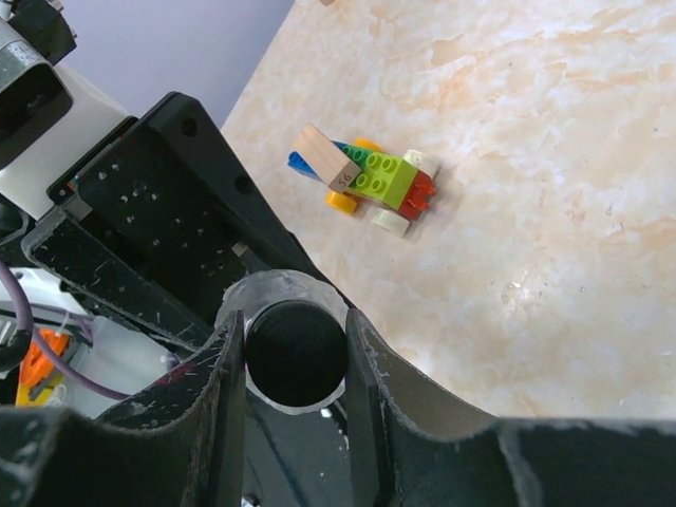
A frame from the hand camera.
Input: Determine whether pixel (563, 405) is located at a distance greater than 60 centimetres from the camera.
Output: No
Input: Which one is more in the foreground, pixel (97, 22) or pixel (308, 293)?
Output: Pixel (308, 293)
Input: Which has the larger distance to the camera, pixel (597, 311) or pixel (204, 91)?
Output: Pixel (204, 91)
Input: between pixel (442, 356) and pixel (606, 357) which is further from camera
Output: Pixel (442, 356)
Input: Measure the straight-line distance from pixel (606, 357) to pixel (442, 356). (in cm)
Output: 9.4 centimetres
